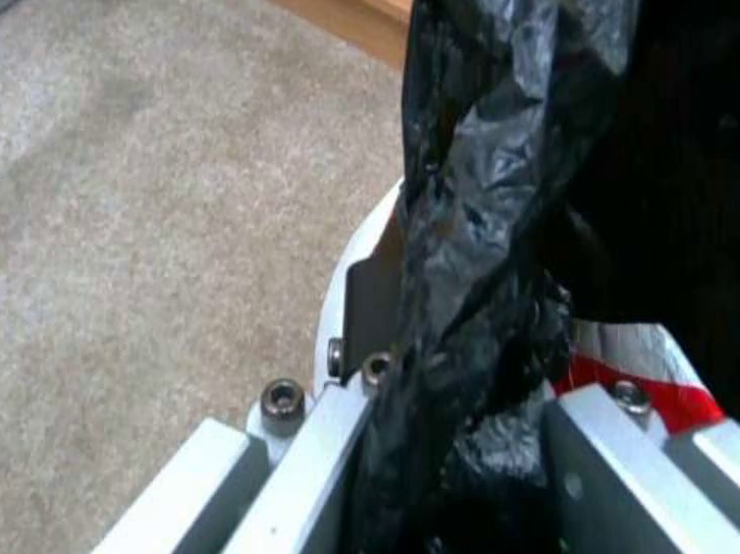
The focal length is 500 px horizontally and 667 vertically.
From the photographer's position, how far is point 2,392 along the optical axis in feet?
1.156

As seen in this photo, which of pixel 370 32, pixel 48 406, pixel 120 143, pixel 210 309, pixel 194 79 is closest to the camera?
pixel 48 406

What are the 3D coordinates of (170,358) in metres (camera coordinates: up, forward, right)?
(-0.048, 0.390, -0.155)

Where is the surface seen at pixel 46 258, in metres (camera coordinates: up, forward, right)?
(0.012, 0.408, -0.266)

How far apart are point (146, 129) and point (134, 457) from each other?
0.846 ft

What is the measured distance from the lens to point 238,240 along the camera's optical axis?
456 millimetres

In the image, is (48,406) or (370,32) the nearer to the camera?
(48,406)

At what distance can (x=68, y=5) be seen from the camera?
55.9 centimetres

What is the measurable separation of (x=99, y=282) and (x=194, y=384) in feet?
0.351

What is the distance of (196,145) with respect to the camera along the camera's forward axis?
1.641 feet

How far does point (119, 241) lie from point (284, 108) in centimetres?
20.9

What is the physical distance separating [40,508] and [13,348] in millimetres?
99

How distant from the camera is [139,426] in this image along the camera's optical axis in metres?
0.362

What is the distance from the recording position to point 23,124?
1.531ft

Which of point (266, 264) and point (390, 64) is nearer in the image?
point (266, 264)

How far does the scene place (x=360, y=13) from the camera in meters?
0.605

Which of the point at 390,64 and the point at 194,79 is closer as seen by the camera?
the point at 194,79

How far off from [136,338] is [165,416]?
57mm

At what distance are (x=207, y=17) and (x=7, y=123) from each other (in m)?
0.237

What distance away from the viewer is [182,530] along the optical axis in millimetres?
72

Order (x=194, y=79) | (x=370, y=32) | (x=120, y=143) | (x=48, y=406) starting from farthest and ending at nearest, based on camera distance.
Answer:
(x=370, y=32) > (x=194, y=79) > (x=120, y=143) > (x=48, y=406)

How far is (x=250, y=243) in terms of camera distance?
1.501 ft

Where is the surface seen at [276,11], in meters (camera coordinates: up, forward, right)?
(0.259, 0.637, -0.121)
